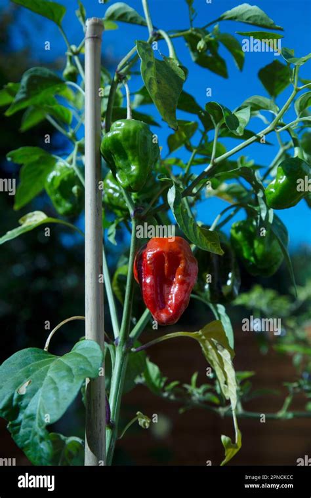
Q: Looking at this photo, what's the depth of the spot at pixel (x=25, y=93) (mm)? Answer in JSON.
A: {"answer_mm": 620}
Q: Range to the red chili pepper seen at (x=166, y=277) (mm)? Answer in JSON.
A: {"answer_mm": 541}
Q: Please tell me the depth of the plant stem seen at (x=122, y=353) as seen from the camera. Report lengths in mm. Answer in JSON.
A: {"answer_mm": 547}
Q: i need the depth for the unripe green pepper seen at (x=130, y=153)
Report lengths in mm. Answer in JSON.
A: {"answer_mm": 527}
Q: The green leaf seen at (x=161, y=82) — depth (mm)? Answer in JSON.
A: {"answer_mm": 509}
